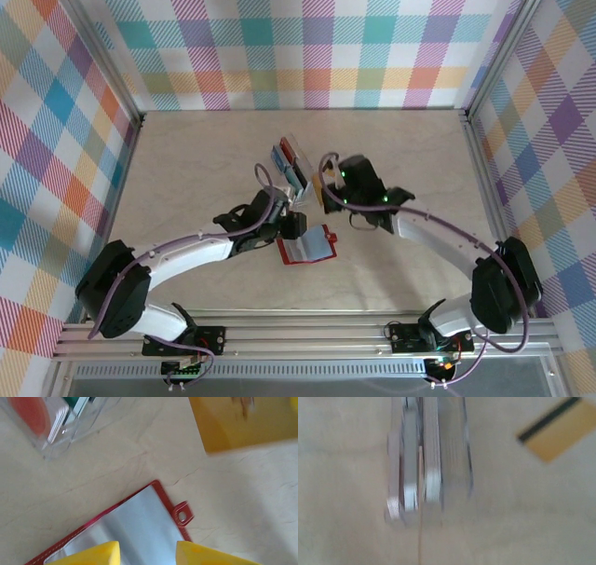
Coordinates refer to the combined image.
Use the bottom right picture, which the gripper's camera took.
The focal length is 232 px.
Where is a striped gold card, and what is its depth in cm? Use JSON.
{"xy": [562, 427], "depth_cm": 25.3}
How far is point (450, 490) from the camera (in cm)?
26.9
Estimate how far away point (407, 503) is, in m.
0.22
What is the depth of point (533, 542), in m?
0.23
